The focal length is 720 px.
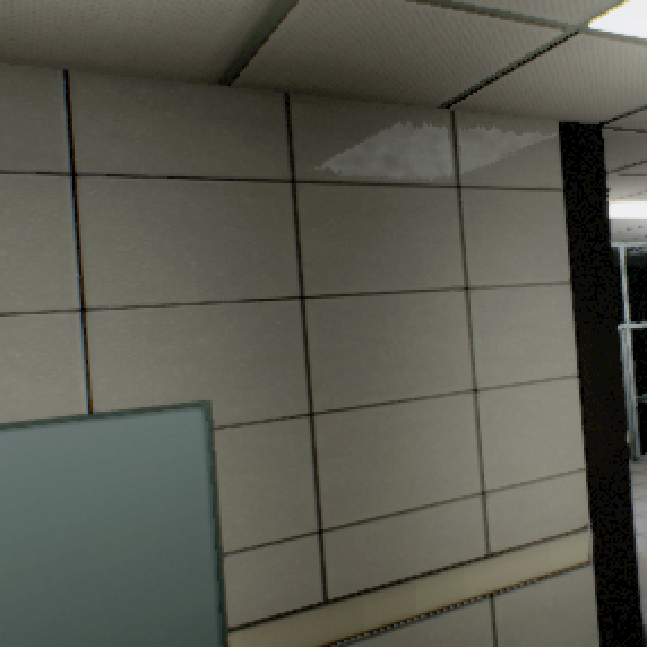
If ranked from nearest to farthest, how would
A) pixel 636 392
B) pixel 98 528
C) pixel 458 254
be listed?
pixel 98 528, pixel 458 254, pixel 636 392

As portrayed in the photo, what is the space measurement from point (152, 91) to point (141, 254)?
626 millimetres

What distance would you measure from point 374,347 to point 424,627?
4.18 ft

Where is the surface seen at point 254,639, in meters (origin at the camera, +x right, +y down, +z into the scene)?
(-0.23, 1.21, 2.92)

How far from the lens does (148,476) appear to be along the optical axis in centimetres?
266

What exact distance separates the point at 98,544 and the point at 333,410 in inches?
39.4

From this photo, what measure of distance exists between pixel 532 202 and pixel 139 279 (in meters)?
1.91

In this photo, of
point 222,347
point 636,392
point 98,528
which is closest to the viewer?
point 98,528

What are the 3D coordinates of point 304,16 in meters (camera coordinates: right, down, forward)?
(-0.04, -0.98, 2.33)

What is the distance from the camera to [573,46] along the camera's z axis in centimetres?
258

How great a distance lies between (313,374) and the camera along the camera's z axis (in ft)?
10.2

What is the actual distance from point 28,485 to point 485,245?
2.11 meters

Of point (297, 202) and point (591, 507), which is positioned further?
point (591, 507)

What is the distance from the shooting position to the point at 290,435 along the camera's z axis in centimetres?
305

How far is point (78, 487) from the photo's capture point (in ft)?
8.52

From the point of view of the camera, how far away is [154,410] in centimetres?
273

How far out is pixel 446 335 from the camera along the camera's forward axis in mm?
3327

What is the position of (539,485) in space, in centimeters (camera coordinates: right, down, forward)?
(109, 80, 349)

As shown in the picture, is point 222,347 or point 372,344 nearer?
point 222,347

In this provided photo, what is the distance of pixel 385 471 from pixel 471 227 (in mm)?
1210

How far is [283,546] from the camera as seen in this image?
3.02 metres

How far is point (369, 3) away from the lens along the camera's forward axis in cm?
223

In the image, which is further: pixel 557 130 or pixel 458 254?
pixel 557 130
